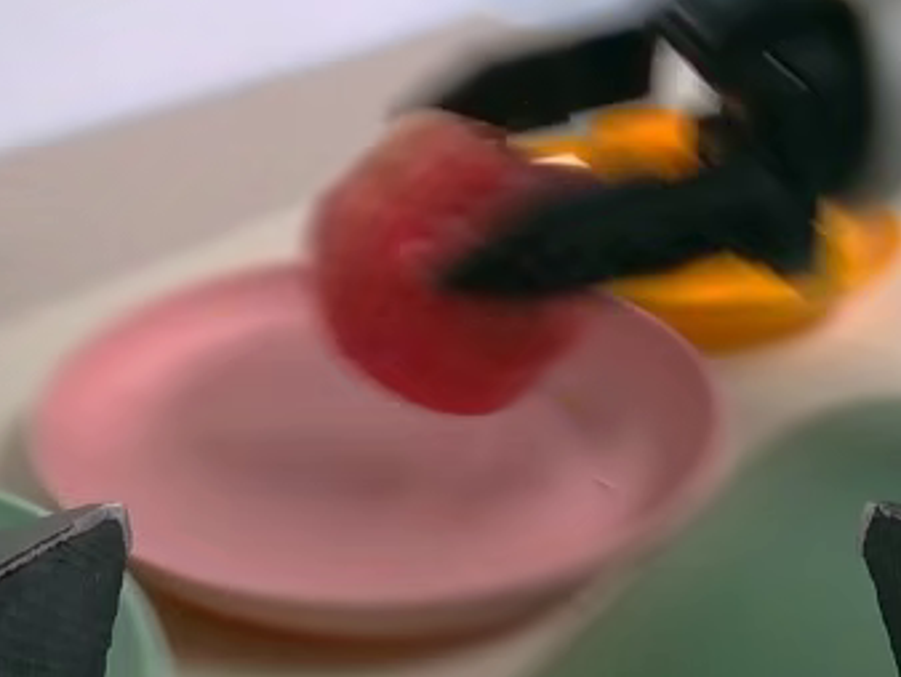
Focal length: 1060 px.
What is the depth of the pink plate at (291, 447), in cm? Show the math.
True size ≈ 18.1 cm
Edges: (32, 421), (700, 490)
Apparent size = √((700 - 32)² + (490 - 421)²) = 672 px
Depth = focal length · true size / apparent size = 1060 · 18.1 / 672 = 28.6 cm
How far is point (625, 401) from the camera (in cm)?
32.0
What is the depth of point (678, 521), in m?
0.28
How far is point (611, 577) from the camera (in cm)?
26.2
